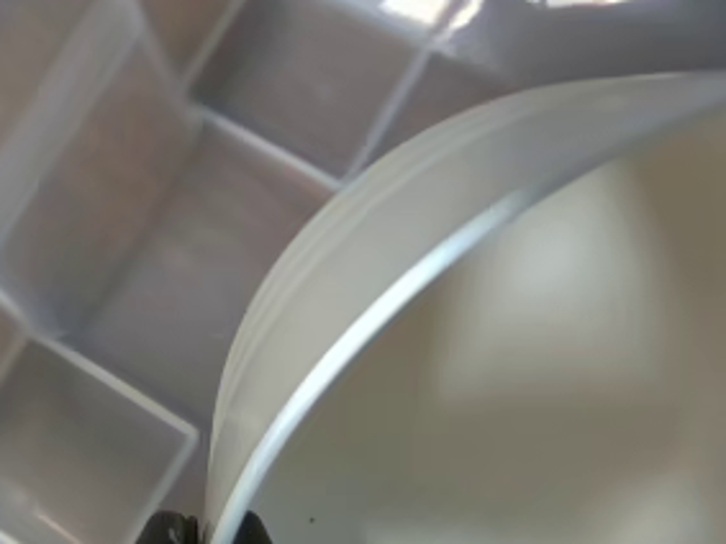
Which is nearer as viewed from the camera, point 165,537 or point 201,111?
point 165,537

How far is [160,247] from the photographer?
306 millimetres

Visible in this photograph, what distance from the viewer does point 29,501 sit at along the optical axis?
0.28 meters

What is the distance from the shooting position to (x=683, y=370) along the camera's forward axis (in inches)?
5.68

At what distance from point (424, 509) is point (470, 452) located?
0.01m

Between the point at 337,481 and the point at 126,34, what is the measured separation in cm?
14.9

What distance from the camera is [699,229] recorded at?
13.2 cm

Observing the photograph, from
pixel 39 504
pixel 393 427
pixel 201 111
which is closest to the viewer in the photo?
pixel 393 427

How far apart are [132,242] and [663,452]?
0.21 metres

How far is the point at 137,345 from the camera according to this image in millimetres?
297

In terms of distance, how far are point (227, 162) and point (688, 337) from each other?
207 mm

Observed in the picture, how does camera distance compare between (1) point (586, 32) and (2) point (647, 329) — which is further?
(1) point (586, 32)

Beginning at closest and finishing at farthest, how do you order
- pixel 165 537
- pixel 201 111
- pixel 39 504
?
pixel 165 537 → pixel 39 504 → pixel 201 111

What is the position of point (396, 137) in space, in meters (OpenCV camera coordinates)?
(0.011, -0.051, 0.322)

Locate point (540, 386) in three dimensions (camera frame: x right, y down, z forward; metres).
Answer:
(0.027, 0.018, 0.142)

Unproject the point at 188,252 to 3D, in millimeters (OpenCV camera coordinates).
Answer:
(-65, -7, 306)

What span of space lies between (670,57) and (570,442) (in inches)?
9.15

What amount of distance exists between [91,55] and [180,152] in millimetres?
95

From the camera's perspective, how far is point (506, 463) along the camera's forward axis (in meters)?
0.14

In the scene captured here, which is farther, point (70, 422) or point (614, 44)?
point (614, 44)

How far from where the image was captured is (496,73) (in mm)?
331

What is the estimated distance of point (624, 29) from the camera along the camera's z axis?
334 mm

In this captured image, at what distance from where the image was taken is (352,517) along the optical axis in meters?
0.14
